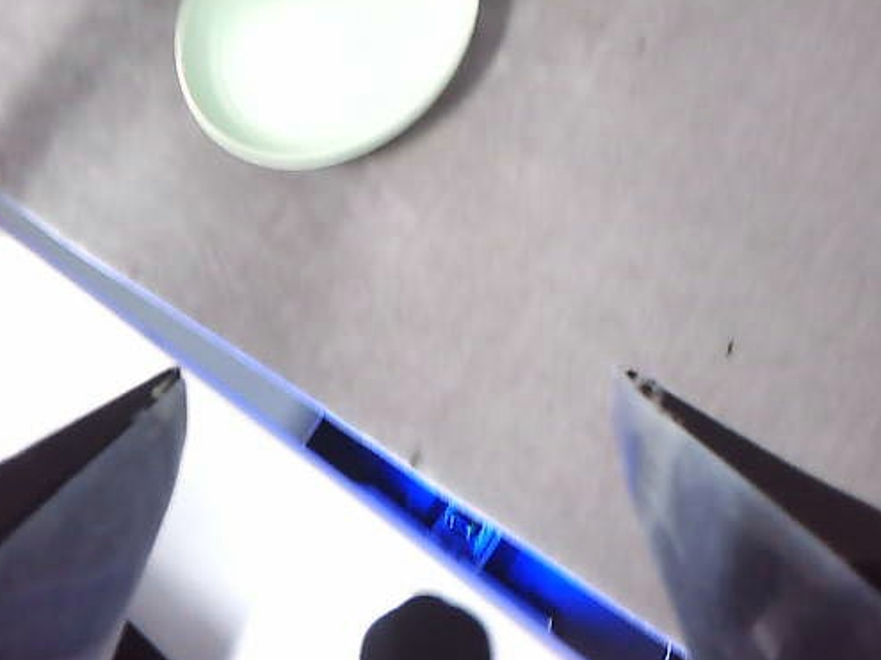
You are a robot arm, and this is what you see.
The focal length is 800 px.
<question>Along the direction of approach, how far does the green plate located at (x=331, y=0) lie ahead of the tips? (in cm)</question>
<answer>About 40.8 cm, forward only.</answer>
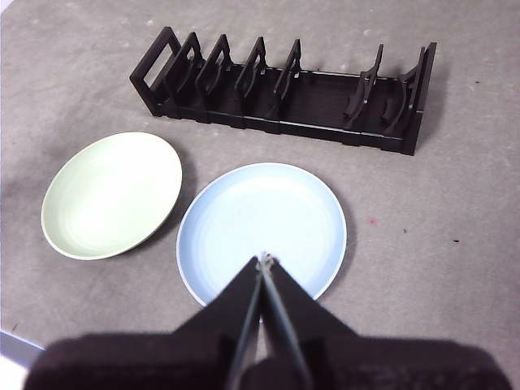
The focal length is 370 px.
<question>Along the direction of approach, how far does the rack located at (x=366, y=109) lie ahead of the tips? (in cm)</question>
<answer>About 39.7 cm, forward only.</answer>
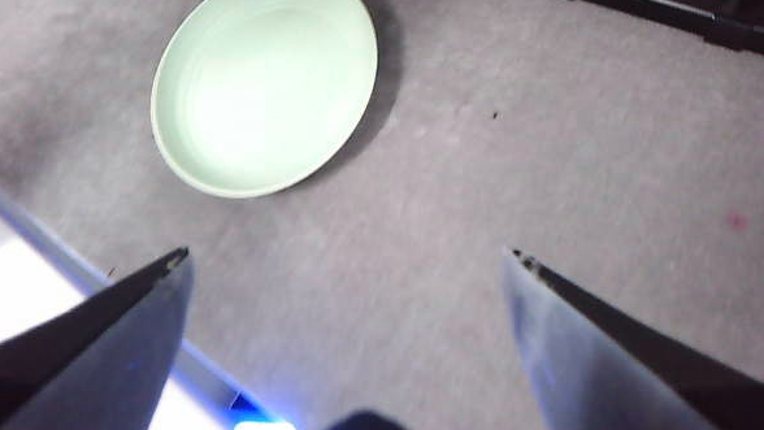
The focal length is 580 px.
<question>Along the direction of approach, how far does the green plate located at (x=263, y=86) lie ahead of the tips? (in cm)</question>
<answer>About 36.3 cm, forward only.</answer>
